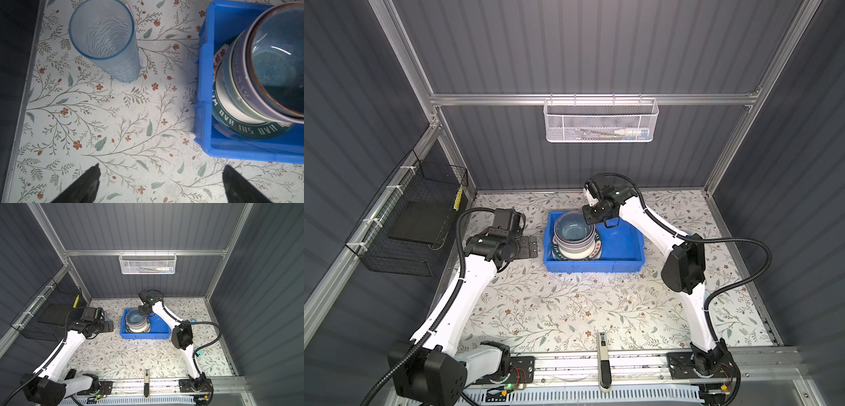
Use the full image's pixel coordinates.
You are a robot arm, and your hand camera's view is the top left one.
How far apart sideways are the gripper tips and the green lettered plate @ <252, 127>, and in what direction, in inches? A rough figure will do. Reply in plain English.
To line the gripper up with the green lettered plate @ <252, 127>, it needs to move 7in to the right.
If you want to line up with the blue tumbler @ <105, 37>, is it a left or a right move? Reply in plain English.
Compared with the jaws, the blue tumbler @ <105, 37> is off to the left.
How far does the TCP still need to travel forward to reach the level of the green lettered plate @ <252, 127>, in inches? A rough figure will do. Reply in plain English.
Only counting the approach direction, the green lettered plate @ <252, 127> is forward of the fingertip plane by 5in.
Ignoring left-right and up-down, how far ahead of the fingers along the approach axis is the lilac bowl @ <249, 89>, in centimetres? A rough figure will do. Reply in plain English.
For the fingertips to be even with the lilac bowl @ <249, 89>, the arm must advance 9cm.
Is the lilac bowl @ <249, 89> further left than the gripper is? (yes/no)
no
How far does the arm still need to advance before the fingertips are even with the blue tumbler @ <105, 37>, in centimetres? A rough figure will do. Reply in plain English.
The axial distance from the jaws to the blue tumbler @ <105, 37> is 19cm.
